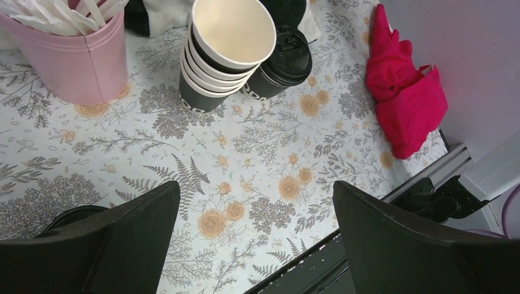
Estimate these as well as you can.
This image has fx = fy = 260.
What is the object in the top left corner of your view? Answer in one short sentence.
It is a pink container holding white plastic-looking sticks or utensils.

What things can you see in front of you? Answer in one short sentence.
I see a pink container of white sticks, stacked paper cups, black lids, a bright pink-red cloth and a floral-patterned tablecloth.

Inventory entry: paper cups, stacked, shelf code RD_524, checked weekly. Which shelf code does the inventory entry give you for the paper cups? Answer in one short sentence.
The shelf code is RD_524.

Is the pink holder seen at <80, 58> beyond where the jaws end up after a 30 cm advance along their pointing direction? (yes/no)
no

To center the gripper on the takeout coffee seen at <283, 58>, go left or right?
right

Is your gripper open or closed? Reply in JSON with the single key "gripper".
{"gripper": "open"}

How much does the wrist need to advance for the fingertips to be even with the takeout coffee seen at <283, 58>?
25.2 cm

